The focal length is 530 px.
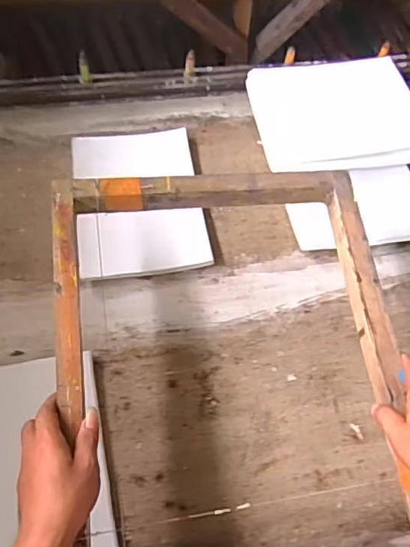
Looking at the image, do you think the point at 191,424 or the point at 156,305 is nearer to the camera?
the point at 191,424

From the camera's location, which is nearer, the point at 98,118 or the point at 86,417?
the point at 86,417

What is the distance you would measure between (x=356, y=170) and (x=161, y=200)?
37.2cm

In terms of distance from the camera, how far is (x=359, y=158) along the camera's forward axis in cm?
87.9

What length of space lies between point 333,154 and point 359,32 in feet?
2.837

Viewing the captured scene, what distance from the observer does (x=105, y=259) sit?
2.495 ft

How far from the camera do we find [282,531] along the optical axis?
62.6 cm

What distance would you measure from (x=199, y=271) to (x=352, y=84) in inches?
17.64

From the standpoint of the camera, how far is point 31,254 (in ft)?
2.557

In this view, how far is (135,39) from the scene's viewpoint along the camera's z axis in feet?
5.084

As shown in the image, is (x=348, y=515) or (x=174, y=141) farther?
(x=174, y=141)

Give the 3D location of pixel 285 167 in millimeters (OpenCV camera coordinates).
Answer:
(133, -175, 883)

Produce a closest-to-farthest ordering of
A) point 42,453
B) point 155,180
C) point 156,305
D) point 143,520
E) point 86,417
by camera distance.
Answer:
1. point 42,453
2. point 86,417
3. point 143,520
4. point 155,180
5. point 156,305

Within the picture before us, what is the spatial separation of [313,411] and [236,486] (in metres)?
0.146

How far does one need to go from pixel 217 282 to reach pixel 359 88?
443 mm

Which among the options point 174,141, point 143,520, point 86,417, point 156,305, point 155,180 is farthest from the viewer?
point 174,141

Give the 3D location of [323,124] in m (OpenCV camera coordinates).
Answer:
(0.201, -0.252, 0.913)

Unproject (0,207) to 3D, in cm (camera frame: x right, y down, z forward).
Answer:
(-31.3, -10.1, 80.2)

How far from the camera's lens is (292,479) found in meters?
0.656

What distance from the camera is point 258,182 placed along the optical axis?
0.696 meters

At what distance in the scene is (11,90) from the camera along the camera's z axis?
884 millimetres

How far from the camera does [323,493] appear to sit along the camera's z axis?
2.130ft

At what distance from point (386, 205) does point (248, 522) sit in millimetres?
518
